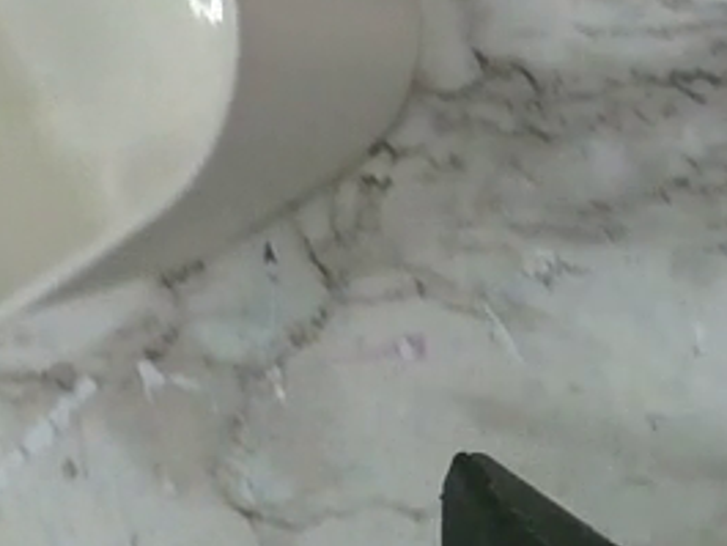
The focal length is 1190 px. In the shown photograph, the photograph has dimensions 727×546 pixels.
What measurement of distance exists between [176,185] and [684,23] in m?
0.101

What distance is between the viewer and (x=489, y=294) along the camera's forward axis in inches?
9.72

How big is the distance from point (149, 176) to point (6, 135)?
35mm

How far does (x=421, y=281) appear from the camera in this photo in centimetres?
25.3

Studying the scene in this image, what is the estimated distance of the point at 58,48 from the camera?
0.929 feet

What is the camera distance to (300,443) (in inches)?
10.66

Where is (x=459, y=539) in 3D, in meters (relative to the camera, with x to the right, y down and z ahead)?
(0.010, 0.030, 0.136)

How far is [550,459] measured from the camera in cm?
24.6

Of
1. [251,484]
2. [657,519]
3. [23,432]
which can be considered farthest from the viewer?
[23,432]

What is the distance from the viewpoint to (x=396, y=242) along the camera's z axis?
0.833 feet

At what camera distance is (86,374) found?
0.969ft

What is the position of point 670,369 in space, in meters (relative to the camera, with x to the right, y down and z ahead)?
(0.057, 0.019, 0.233)

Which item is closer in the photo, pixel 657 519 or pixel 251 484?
pixel 657 519

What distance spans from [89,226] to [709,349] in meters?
0.142

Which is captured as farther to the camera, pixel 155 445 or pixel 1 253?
pixel 155 445

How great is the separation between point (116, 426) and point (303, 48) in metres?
0.136

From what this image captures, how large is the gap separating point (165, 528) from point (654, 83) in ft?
0.508

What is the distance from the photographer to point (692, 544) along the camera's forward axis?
23.6 cm

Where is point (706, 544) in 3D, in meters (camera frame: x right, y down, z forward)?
(0.065, 0.052, 0.235)

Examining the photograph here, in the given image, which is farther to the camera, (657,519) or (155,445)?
(155,445)

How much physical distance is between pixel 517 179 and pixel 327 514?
87 millimetres

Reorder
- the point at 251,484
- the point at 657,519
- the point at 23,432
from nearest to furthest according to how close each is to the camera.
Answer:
the point at 657,519, the point at 251,484, the point at 23,432

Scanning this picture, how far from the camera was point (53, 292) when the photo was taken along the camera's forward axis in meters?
0.200
